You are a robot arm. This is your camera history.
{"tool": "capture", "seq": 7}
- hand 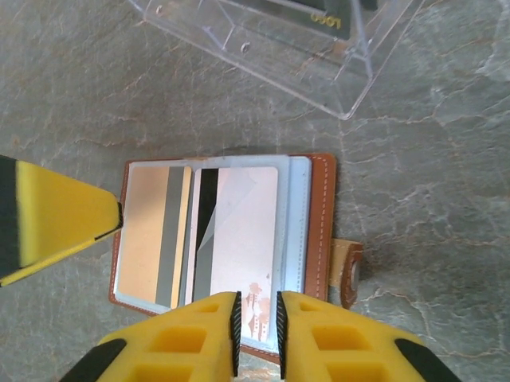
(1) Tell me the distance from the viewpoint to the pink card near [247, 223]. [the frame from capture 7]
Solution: roughly 6.4 in
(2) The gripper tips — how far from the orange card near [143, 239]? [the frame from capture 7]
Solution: roughly 5.2 in
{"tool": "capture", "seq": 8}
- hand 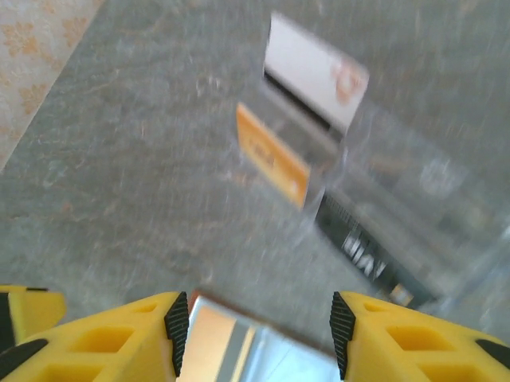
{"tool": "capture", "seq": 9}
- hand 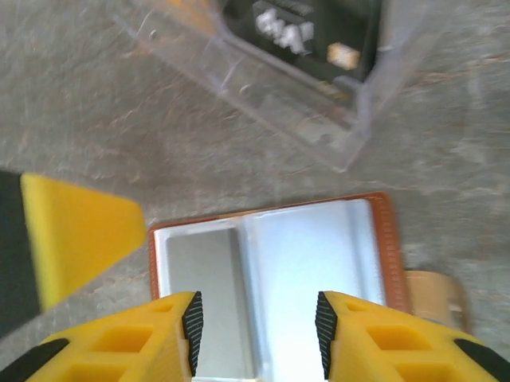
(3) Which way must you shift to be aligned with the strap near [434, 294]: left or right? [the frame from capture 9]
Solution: right
